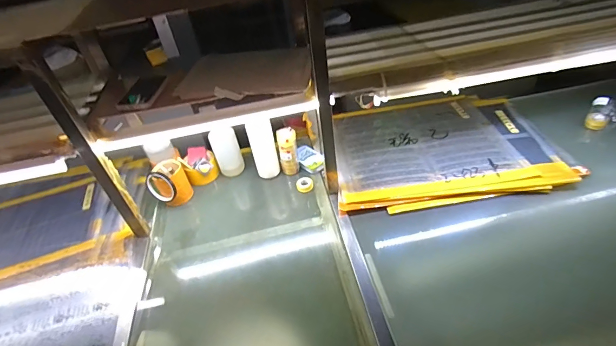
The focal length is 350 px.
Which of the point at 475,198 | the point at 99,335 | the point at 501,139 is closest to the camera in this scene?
the point at 99,335

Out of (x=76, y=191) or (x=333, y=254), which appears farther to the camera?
(x=76, y=191)

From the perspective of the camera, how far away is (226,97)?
2.594 feet

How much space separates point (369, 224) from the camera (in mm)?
1202

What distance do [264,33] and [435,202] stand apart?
1.925 metres

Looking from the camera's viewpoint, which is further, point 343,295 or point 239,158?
point 239,158

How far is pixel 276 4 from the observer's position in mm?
2314

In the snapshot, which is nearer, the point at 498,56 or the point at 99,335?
the point at 99,335

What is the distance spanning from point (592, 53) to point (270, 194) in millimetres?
879

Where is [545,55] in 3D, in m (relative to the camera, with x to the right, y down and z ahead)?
(0.535, -0.264, 0.794)

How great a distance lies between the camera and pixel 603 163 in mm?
962

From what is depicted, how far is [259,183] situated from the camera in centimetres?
105.0

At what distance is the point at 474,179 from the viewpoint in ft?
3.020

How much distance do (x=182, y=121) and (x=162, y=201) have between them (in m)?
0.274

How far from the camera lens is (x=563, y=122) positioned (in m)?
1.105

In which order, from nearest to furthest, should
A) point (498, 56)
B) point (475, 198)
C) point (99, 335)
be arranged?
point (99, 335), point (498, 56), point (475, 198)

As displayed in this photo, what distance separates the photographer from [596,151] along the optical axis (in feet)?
3.257

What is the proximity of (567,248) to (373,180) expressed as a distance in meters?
0.526

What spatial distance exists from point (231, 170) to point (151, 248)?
1.013ft

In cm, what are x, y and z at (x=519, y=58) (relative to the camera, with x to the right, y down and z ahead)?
(47.4, -25.7, 79.0)

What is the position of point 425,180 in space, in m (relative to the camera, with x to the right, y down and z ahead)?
(0.312, 0.021, 0.933)

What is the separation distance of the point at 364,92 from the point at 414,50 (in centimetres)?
18.8

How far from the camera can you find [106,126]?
2.682 ft
